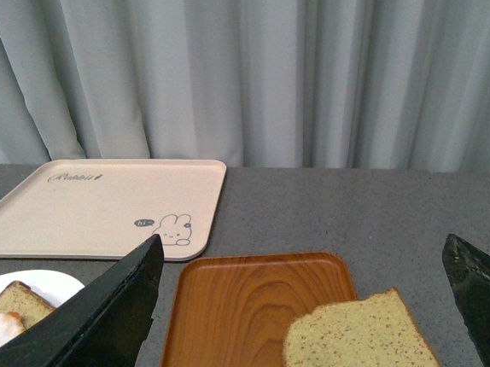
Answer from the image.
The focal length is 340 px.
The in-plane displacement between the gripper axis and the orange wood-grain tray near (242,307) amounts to 40mm left and 277mm down.
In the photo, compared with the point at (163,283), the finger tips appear higher.
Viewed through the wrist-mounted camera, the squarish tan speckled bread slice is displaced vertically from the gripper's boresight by 252mm down.
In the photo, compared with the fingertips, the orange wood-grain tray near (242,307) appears lower.
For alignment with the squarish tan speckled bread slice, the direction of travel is right.
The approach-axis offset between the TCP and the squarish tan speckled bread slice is 138mm.
